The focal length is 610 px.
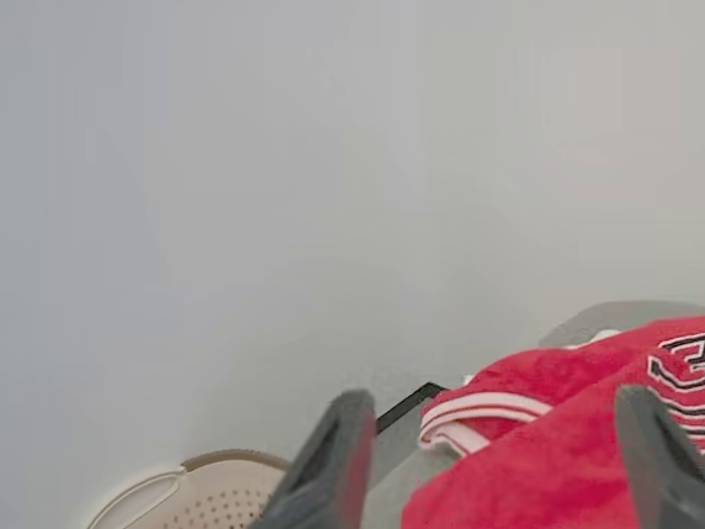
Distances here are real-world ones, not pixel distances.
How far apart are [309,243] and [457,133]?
23.5 cm

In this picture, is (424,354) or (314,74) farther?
(424,354)

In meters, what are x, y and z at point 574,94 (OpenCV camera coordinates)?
(0.242, -0.190, 0.656)

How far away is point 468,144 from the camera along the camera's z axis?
786 mm

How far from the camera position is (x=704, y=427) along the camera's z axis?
320 mm

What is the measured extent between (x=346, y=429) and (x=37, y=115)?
576 mm

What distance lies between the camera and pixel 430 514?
29.3 centimetres

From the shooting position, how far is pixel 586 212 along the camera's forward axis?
693 mm

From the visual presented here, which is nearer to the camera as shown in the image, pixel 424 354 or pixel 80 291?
pixel 80 291

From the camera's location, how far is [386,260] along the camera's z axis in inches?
35.81

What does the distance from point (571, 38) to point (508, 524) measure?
541 mm

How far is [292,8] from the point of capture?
718 mm

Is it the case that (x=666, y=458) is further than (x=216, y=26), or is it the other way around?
(x=216, y=26)

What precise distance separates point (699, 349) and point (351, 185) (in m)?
0.541

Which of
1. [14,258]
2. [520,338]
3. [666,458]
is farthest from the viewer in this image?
[520,338]

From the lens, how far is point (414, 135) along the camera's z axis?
0.874 m

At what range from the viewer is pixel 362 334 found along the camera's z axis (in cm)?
91.8

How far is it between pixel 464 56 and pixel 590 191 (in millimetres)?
227

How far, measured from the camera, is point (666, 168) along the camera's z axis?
60.6 cm

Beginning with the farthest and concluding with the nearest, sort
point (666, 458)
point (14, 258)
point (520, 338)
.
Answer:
1. point (520, 338)
2. point (14, 258)
3. point (666, 458)

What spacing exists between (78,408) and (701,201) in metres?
0.669

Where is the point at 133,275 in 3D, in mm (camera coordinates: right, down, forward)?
(-213, 13, 674)

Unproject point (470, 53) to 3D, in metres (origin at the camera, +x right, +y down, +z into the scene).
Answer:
(0.140, -0.253, 0.742)
